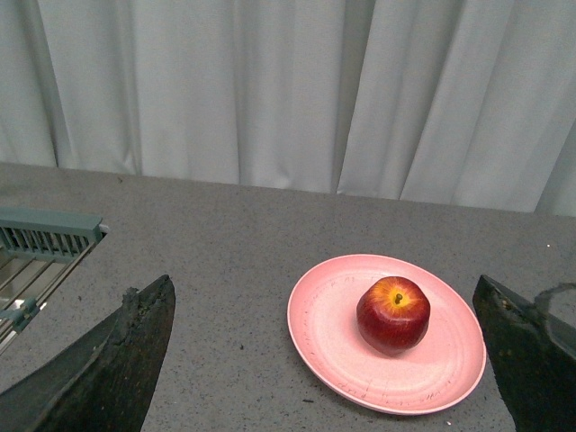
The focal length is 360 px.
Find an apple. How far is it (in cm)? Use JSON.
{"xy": [394, 315], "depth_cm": 37.4}
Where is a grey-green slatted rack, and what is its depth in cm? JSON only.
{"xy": [46, 236], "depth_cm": 62.1}
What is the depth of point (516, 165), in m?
0.660
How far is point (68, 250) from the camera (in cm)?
63.0
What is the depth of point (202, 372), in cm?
38.7
